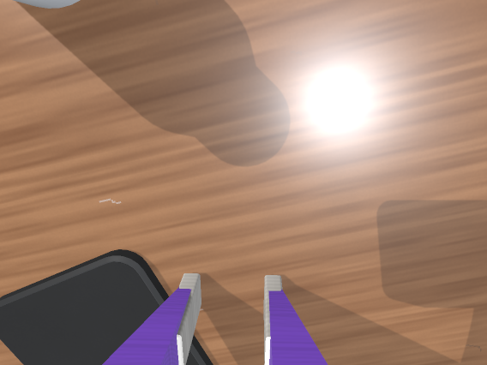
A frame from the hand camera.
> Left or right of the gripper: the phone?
left
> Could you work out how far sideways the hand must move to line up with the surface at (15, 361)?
left by 0.107 m
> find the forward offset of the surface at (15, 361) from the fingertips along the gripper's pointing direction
approx. 0.005 m
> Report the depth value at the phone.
approx. 0.146 m
